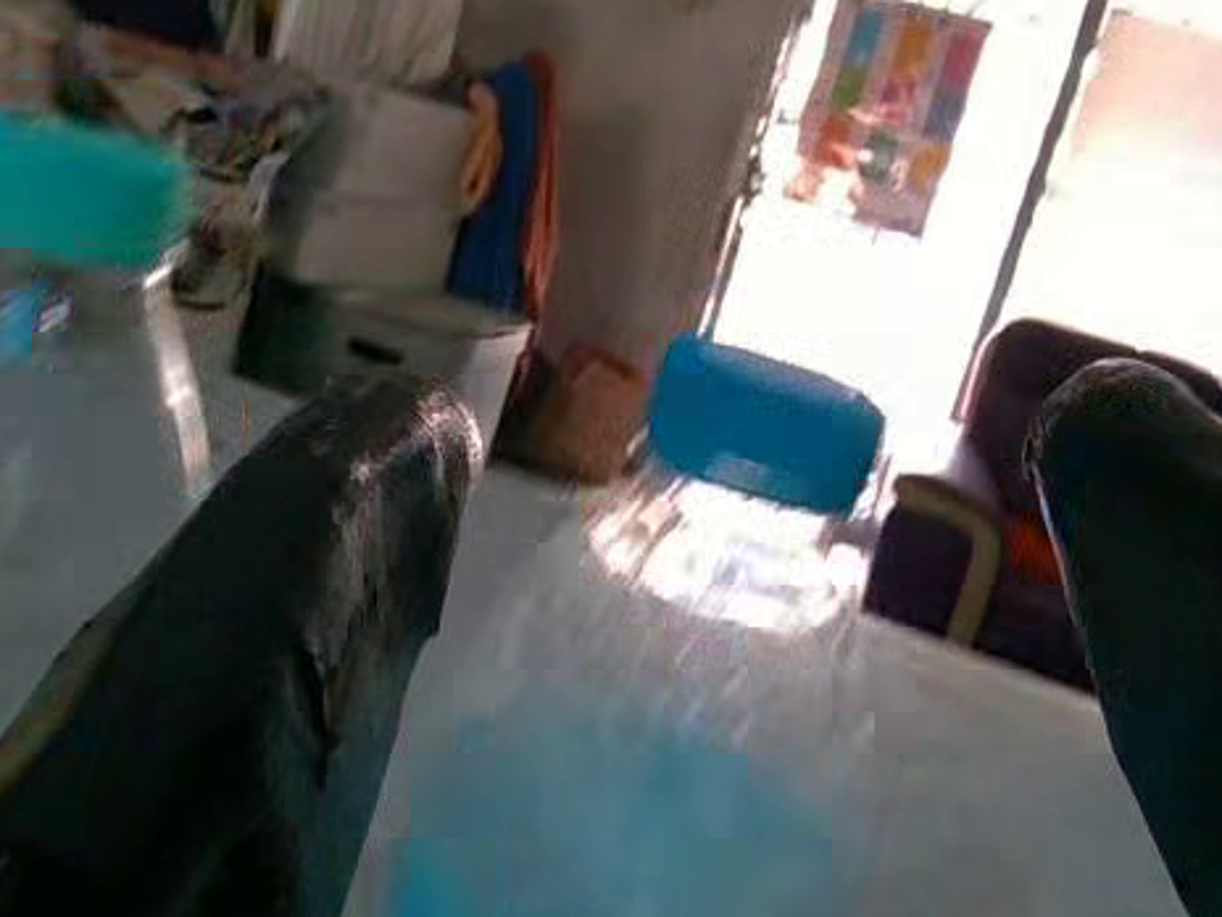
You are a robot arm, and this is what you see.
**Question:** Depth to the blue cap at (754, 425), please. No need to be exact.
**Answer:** 138mm

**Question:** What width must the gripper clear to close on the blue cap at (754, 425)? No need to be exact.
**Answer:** 18mm

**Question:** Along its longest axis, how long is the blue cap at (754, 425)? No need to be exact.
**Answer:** 30mm

